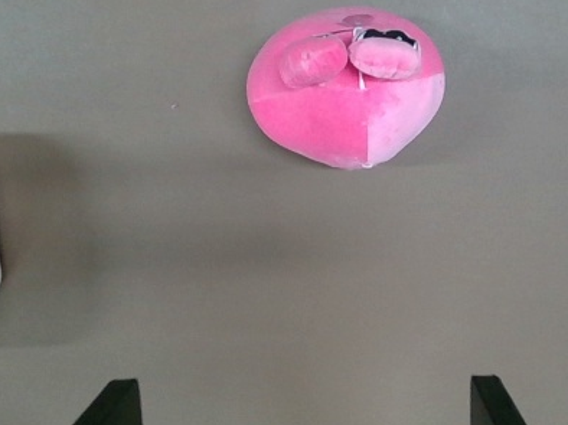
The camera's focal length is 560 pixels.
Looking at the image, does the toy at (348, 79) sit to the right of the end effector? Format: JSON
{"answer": true}
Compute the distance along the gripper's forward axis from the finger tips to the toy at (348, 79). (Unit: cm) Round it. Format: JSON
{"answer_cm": 30}
